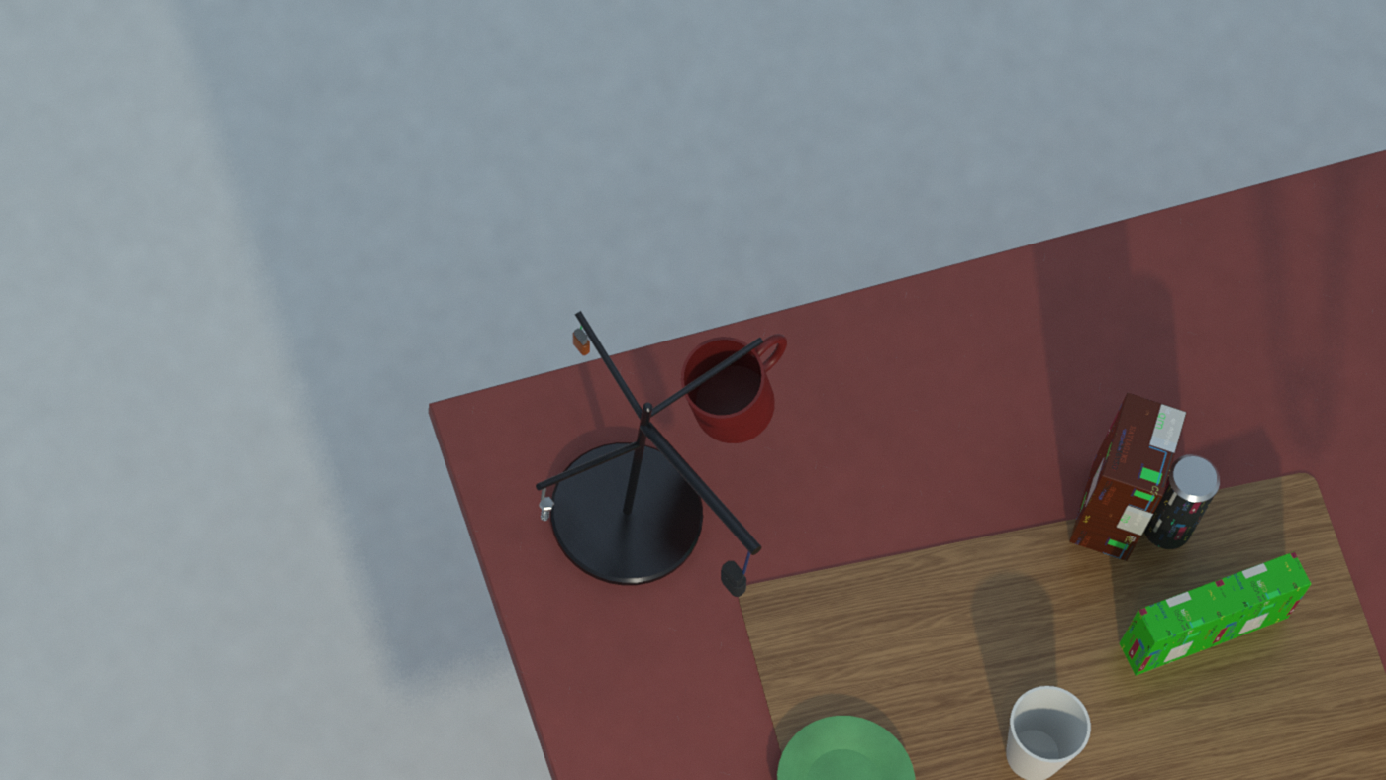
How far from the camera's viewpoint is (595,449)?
356.5 cm

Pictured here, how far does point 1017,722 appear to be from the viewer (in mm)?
3446

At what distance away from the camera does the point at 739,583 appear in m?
3.352

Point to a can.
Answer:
(1183, 502)

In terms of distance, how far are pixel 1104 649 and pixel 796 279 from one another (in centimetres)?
128.2

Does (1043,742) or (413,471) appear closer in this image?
(1043,742)

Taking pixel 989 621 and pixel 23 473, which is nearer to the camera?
pixel 989 621

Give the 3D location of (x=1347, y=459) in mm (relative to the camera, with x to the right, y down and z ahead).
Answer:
(703, 75, 3661)

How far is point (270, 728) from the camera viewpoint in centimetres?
435.8

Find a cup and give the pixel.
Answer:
(1045, 731)

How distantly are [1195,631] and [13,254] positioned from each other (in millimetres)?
1883

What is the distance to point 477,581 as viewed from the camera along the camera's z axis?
447.2cm

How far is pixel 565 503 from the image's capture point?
3.535 meters

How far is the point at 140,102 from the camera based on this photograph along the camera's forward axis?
4732 mm

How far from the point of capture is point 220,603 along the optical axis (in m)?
4.424

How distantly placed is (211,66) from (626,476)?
1460 mm

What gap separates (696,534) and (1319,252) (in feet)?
2.582

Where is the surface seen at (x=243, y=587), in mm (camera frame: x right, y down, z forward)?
(-586, 257, 4437)

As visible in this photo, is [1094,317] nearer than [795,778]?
No
